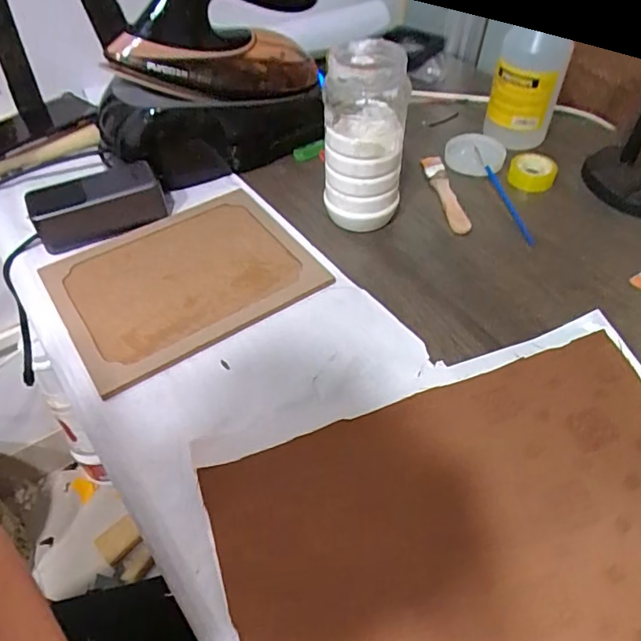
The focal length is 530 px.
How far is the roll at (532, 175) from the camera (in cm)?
60.5
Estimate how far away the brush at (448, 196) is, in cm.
58.9
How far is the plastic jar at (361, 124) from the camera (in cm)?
51.5
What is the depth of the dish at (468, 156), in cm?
62.2
